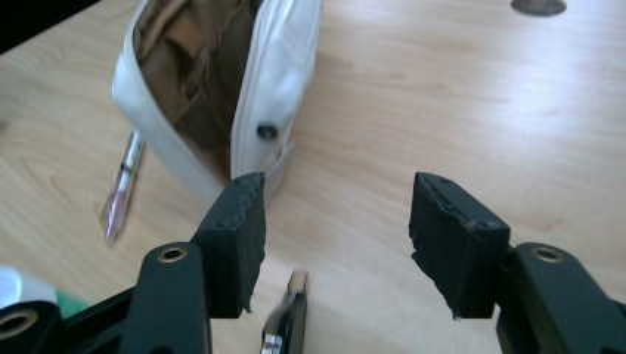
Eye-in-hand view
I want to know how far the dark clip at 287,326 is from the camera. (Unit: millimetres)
138 millimetres.

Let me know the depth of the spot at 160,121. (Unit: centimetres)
15.6 centimetres.

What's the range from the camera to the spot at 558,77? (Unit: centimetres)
25.9 centimetres.

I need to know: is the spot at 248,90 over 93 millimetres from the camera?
Yep.

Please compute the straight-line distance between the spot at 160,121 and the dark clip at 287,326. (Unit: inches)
4.4 inches.

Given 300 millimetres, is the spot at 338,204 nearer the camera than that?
Yep.

